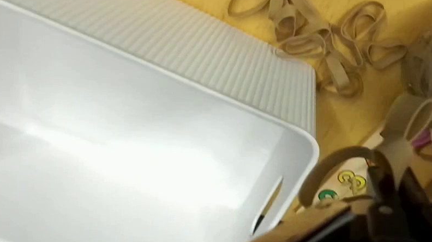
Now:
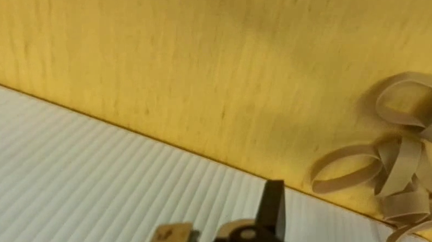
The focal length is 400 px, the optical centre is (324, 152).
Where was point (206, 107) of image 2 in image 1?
out of view
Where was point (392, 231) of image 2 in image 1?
[285, 57]
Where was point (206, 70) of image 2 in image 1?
out of view
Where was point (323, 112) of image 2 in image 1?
out of view
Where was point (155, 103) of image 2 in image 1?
out of view
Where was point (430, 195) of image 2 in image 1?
[306, 23]
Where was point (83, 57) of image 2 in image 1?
out of view
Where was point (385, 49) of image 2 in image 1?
out of view
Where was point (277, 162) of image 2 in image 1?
out of view
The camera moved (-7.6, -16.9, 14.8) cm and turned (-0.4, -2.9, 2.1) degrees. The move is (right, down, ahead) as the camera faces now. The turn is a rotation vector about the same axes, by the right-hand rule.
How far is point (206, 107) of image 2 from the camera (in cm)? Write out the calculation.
In image 1: out of view, so can't triangulate
Depth ≈ 25.3 cm
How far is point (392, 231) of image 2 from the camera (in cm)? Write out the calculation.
In image 1: (285, 57)
Lens distortion: small
With the camera's turn undone = (285, 57) rotated by (0.4, 2.9, -2.1) degrees = (302, 56)
Disparity in y = 56 - 231 = -175 px
Pixels from centre = 56 - 152 = -96 px
Depth = (focal length * move down - pixels from centre * move ahead) / disparity = (400 * (-16.9) - (-96) * 14.8) / (-175) = (-6760 - (-1420.8)) / (-175) = -5339.2 / (-175) = 30.5 cm
